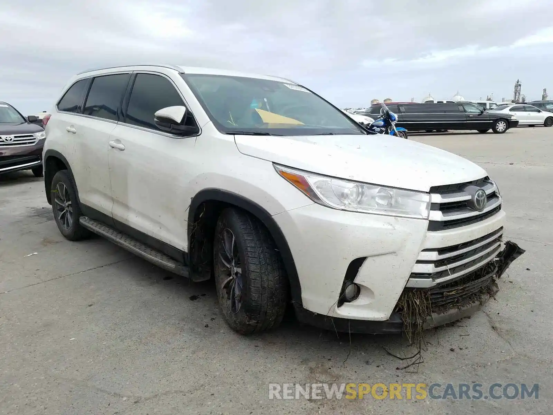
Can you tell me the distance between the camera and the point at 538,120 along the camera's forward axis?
26.5 meters

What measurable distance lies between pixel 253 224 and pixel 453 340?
1.49 meters

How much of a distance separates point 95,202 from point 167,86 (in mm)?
1424

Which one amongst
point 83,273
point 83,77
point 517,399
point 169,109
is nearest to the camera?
point 517,399

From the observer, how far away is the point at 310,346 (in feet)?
8.99

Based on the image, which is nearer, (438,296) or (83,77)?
(438,296)

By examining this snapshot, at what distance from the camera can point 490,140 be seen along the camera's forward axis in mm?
16172

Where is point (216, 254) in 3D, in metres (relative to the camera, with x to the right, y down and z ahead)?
(-0.41, 0.32, 3.00)

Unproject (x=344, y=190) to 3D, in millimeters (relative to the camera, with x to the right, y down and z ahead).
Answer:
(358, -88, 2289)

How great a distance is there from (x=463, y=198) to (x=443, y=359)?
960mm

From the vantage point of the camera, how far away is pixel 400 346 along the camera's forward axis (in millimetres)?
2730

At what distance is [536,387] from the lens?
2303 mm

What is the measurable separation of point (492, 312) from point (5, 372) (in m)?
3.18

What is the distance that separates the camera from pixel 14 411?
7.09 feet

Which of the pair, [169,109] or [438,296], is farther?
[169,109]

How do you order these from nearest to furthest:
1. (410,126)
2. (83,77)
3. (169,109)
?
(169,109), (83,77), (410,126)

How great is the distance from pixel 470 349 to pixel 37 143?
9383mm

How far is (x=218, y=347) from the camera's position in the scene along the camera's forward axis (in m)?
2.73

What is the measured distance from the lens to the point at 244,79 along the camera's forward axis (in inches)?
148

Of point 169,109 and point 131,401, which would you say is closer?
point 131,401

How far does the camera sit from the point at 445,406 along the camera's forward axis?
2186mm

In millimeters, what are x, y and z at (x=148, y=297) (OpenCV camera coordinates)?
(-1020, 719, 3471)

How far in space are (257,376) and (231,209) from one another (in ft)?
3.26
